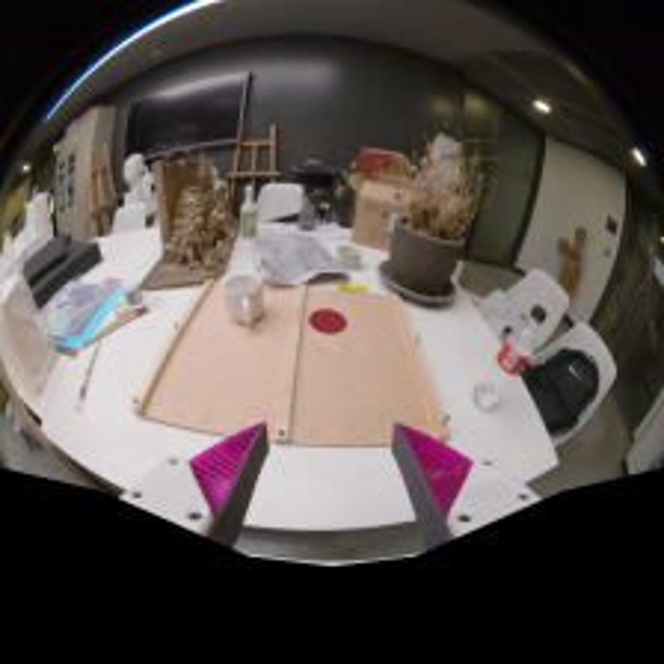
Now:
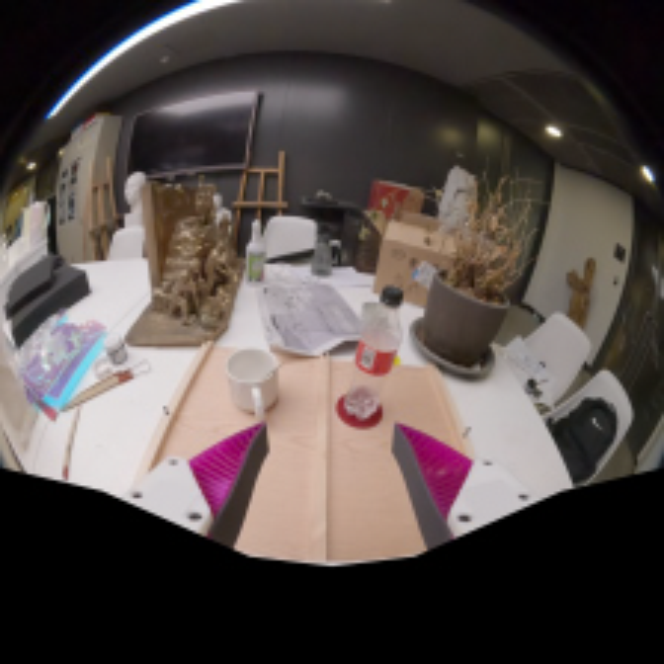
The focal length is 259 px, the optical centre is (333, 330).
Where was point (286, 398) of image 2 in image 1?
[269, 313]
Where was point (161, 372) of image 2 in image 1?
[171, 304]
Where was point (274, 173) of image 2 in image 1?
[266, 145]
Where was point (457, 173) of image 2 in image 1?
[442, 140]
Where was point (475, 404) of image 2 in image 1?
[433, 326]
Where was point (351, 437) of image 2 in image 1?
[319, 339]
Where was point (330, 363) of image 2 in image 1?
[307, 290]
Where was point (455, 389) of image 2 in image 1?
[414, 312]
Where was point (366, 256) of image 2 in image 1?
[348, 214]
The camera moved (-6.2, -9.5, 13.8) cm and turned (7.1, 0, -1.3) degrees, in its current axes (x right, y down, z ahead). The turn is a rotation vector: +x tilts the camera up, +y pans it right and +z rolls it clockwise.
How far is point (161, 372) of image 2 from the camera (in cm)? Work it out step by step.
Match in image 1: (171, 304)
Lens distortion: too large to triangulate
Depth ≈ 46.5 cm
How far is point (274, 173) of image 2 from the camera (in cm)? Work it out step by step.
Match in image 1: (266, 145)
Lens distortion: too large to triangulate
Depth ≈ 205.1 cm
